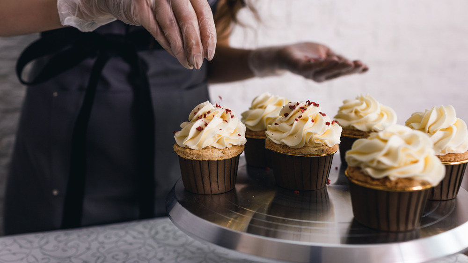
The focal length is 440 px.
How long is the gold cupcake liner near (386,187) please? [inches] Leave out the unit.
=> 2.6
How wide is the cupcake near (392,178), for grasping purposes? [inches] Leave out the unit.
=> 2.7
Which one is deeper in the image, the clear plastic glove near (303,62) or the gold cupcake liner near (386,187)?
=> clear plastic glove
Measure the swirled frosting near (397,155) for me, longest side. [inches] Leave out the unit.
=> 3.0
